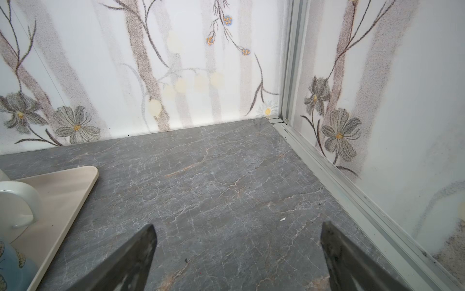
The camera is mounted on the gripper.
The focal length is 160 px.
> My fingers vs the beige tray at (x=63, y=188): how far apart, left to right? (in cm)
30.8 centimetres to the left
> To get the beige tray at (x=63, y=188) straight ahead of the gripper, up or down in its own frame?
down
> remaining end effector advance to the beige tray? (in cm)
about 16.6 centimetres
